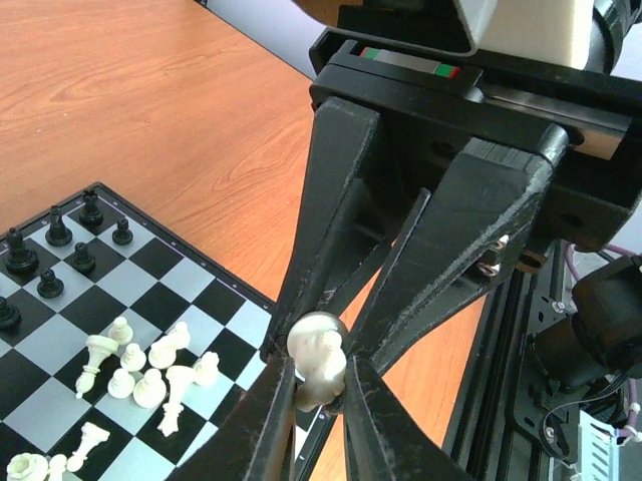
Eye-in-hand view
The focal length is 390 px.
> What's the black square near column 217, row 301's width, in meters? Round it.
About 0.03 m
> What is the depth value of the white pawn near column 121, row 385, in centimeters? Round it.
About 24 cm
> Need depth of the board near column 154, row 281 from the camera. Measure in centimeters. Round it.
About 31 cm
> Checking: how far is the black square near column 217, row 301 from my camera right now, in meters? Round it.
About 0.32 m
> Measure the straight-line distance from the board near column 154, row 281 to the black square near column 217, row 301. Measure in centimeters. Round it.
About 5 cm
